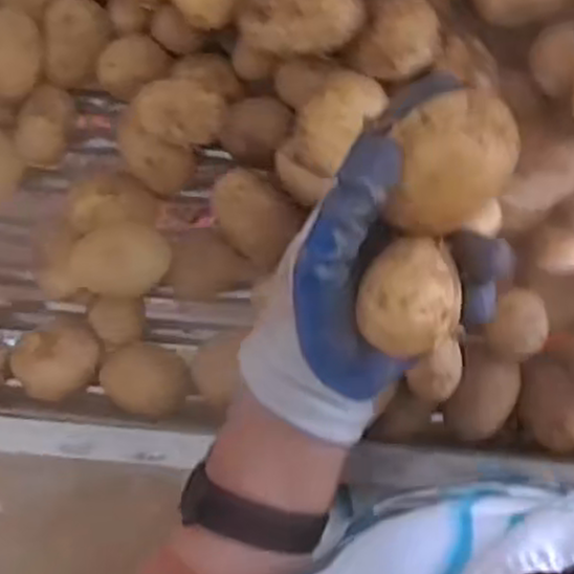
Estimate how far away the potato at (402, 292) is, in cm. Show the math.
Opposite edges: (408, 237), (408, 362)
Actual span ~ 5.5 cm
Apparent span = 362 - 237 = 125 px
Focal length ~ 790 px
Distance = focal length * actual span / apparent span = 790 * 5.5 / 125 = 34.8 cm
